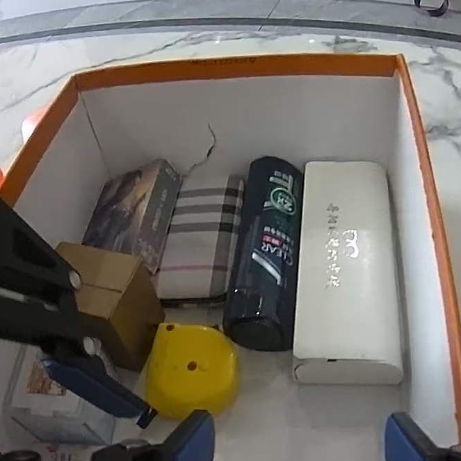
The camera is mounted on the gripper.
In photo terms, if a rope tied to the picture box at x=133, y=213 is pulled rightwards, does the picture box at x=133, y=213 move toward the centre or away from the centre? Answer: toward the centre
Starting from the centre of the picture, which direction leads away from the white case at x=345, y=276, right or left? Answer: left
